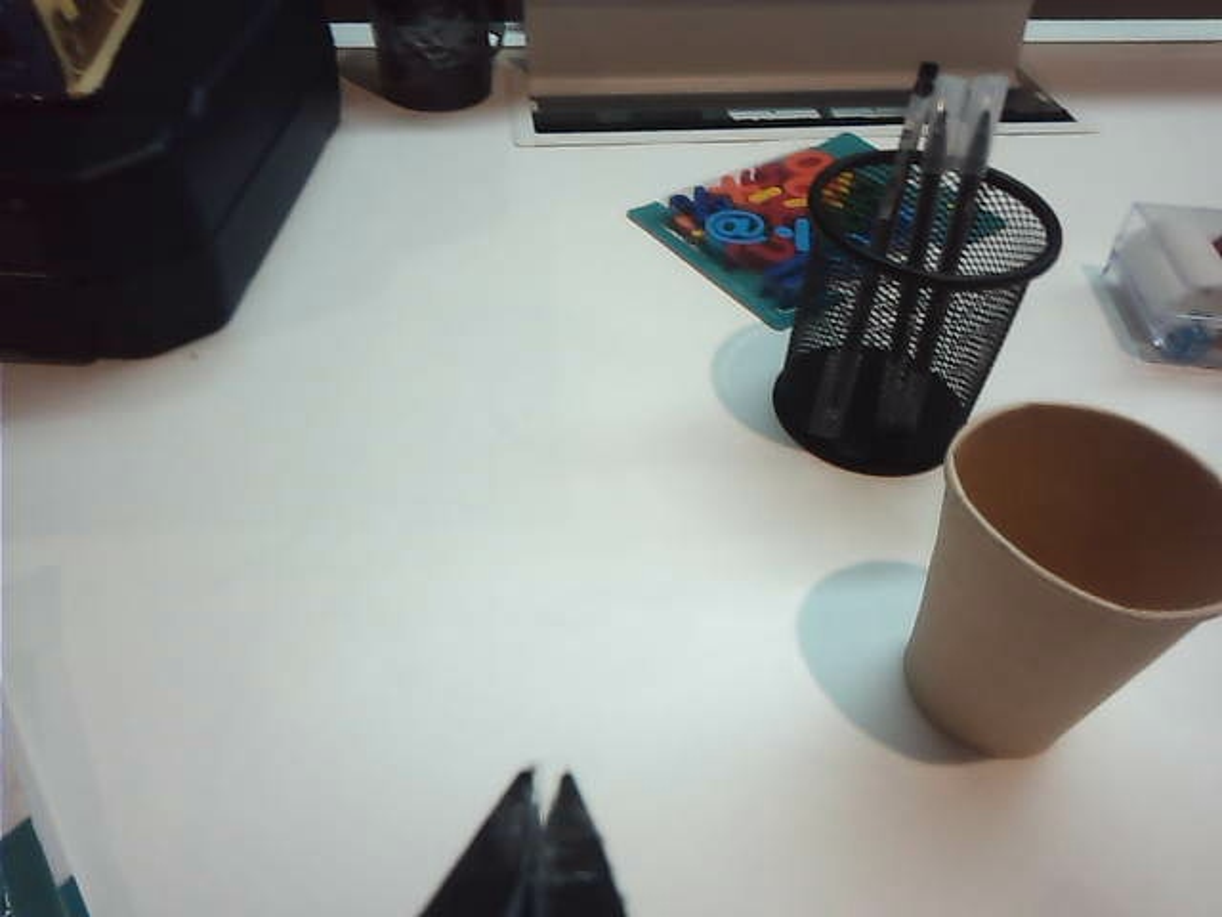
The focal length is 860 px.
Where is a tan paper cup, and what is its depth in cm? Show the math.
Location: (1075, 564)
Endpoints: (1039, 750), (1109, 413)
Apparent size = sqrt((1109 - 1039)^2 + (750 - 413)^2) = 344 px
Real size ≈ 10.3 cm
Depth = focal length * real size / apparent size = 860 * 10.3 / 344 = 25.8 cm
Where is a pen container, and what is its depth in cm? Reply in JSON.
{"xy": [913, 291], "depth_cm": 29.5}
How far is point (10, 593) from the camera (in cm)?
30.0
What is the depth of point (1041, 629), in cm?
21.9
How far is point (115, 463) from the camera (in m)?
0.34
